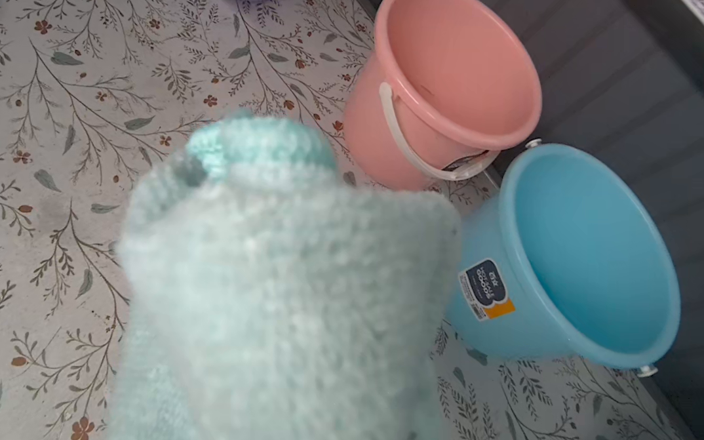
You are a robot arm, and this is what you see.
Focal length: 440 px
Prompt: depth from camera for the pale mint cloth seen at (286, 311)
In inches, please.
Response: 2.2 in

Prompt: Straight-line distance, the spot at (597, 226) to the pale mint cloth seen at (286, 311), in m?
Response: 0.574 m

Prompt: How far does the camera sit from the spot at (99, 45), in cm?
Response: 51.4 cm

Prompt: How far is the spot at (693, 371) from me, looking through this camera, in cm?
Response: 65.8 cm

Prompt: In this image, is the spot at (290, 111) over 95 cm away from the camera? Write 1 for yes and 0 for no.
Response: 0

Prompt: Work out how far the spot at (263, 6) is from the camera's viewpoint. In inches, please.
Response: 25.2 in

